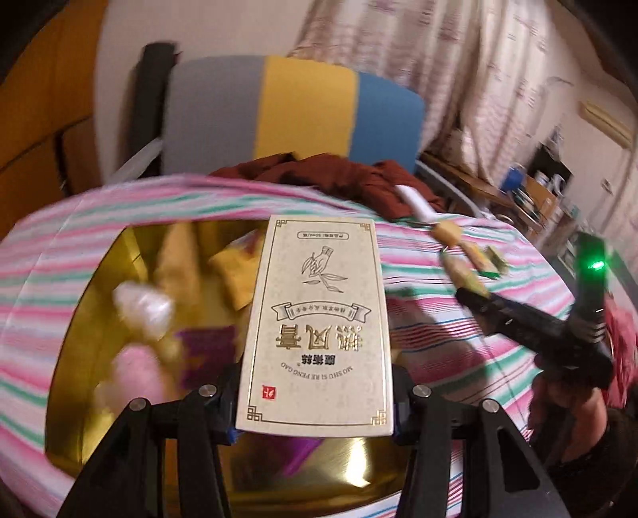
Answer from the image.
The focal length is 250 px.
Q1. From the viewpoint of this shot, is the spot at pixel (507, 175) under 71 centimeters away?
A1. No.

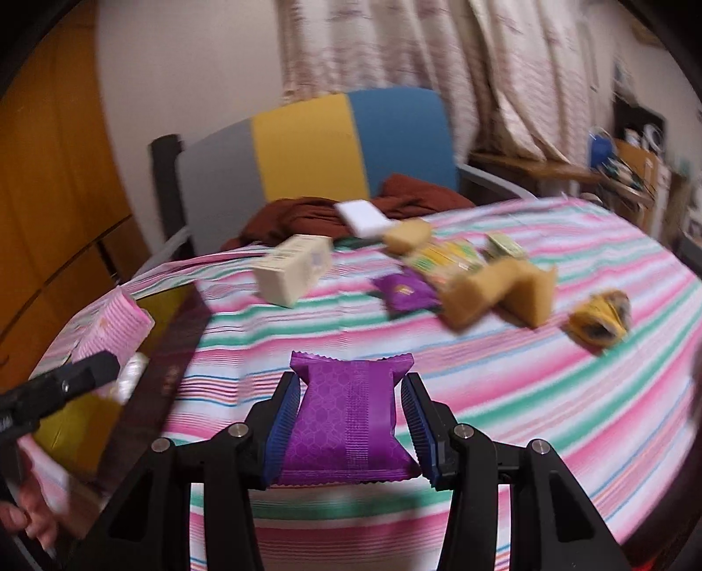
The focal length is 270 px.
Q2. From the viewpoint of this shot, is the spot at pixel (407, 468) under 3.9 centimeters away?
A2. No.

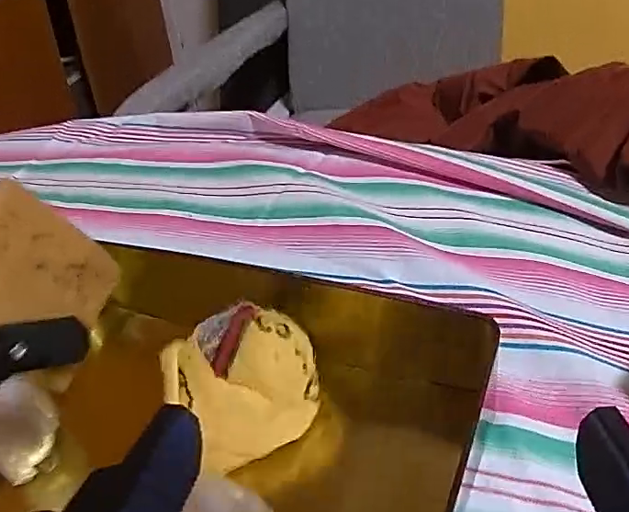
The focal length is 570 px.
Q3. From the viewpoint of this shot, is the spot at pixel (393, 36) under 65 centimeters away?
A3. No.

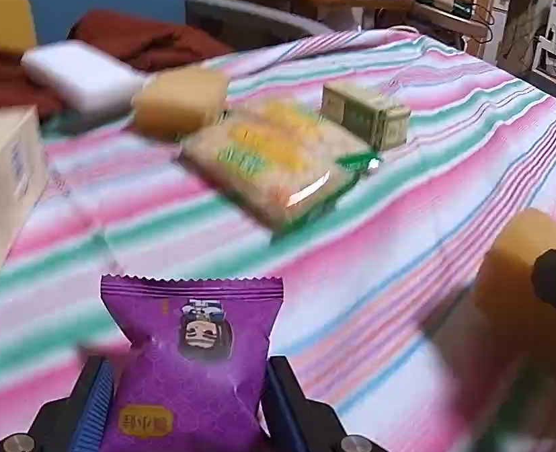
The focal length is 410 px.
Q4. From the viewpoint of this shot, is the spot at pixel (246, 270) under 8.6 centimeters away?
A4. No.

